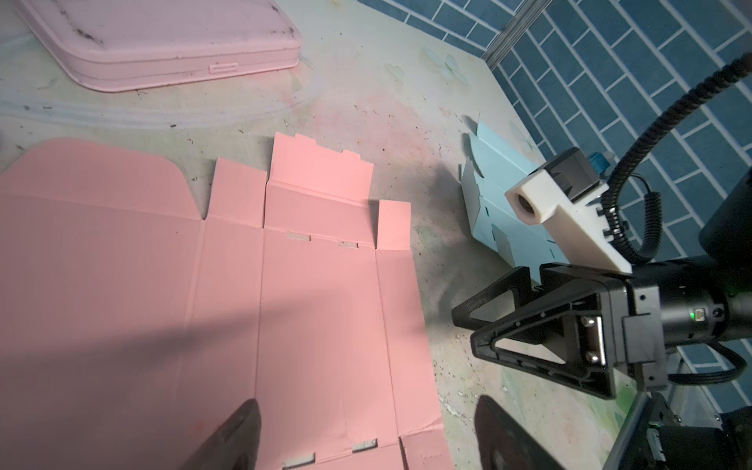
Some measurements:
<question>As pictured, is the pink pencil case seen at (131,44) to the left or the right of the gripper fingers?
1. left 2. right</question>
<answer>1</answer>
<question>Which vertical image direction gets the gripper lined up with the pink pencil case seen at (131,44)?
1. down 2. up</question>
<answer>2</answer>
